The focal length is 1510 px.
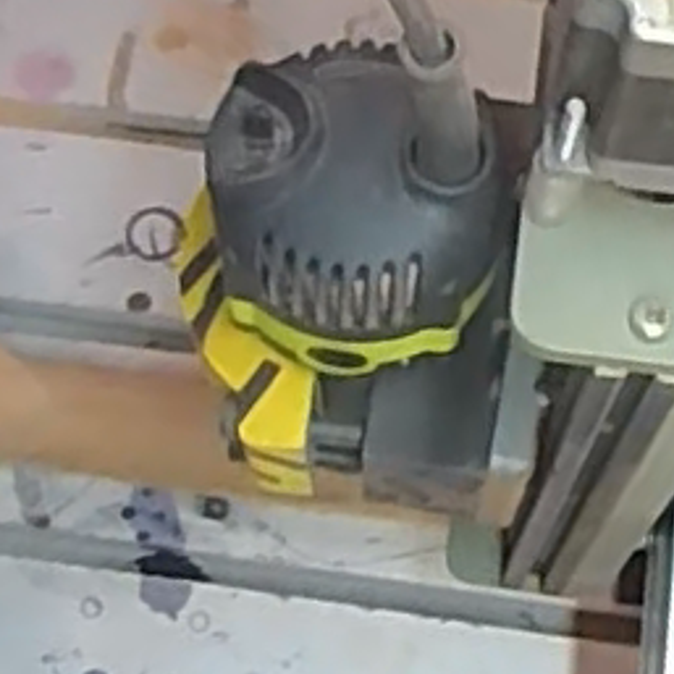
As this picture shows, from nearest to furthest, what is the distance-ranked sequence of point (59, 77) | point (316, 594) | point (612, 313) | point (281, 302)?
point (612, 313), point (281, 302), point (316, 594), point (59, 77)

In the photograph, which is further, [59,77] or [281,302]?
[59,77]

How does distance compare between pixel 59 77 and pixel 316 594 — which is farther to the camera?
pixel 59 77

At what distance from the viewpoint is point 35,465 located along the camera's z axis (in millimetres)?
646

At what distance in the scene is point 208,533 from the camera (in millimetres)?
641

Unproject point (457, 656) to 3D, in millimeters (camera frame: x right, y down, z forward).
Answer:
(49, 131, 615)

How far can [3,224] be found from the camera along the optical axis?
27.31 inches

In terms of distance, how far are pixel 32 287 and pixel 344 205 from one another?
1.138 ft

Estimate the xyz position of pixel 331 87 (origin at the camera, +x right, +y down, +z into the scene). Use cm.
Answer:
(-0.1, -6.2, 38.0)

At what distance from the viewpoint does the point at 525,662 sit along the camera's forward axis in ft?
2.02

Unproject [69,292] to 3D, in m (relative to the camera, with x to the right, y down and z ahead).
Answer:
(-0.122, -0.020, 0.684)

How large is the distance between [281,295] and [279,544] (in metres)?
0.28

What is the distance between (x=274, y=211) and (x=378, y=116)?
36 mm

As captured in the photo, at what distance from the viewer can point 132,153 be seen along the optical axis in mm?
709

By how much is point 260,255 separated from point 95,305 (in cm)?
32.6

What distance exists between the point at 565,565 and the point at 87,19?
400mm

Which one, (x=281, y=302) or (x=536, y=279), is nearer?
(x=536, y=279)

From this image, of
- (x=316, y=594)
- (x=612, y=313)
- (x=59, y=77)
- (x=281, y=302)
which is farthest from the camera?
(x=59, y=77)

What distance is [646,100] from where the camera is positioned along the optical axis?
28.7cm

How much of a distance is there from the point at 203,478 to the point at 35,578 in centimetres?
8.2

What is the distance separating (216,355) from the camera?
420 mm

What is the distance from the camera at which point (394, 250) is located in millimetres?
363

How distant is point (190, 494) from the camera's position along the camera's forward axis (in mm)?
642
